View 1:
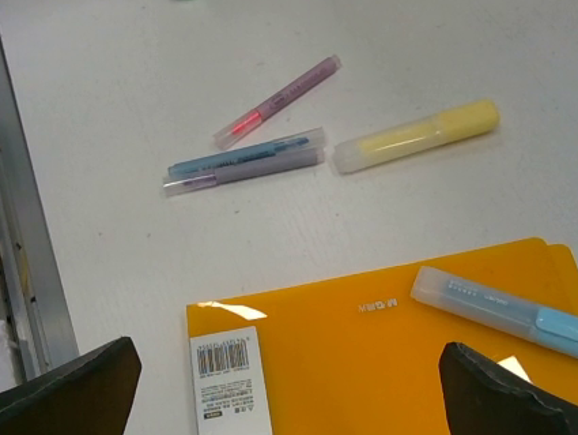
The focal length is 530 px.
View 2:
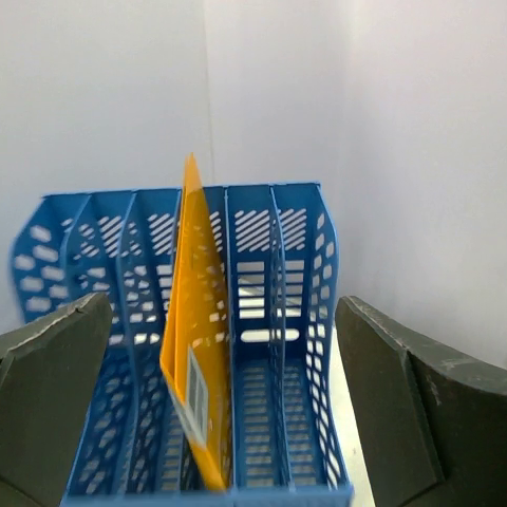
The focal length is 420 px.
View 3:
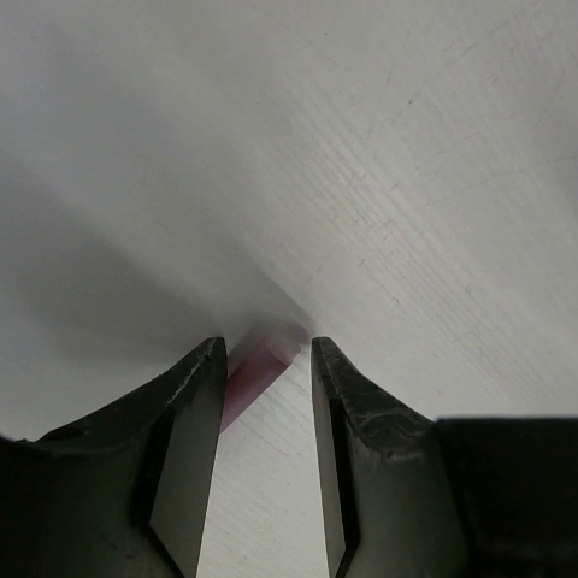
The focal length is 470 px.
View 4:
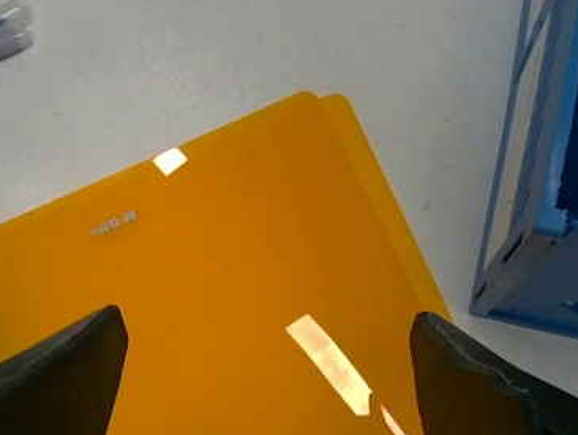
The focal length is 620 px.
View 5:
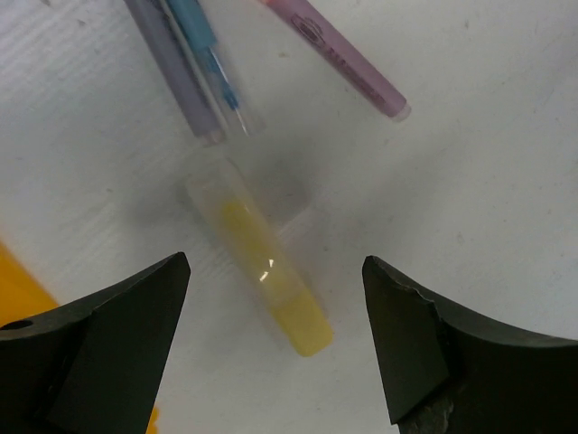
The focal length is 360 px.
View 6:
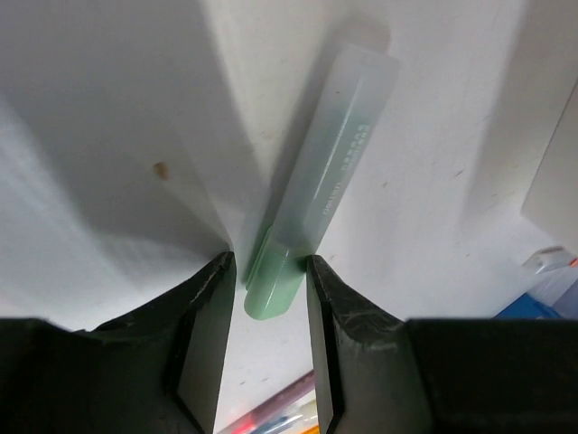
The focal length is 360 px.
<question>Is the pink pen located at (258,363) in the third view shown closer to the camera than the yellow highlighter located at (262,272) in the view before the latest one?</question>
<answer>Yes.</answer>
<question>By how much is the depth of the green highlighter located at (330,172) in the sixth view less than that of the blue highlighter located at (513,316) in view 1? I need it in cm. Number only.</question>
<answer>18.6</answer>
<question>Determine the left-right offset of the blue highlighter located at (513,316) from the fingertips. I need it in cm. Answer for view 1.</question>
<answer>12.4 right</answer>
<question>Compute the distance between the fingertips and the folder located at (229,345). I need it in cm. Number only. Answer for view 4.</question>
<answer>13.3</answer>
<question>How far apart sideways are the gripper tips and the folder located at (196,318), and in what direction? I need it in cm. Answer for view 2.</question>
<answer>2.6 left</answer>
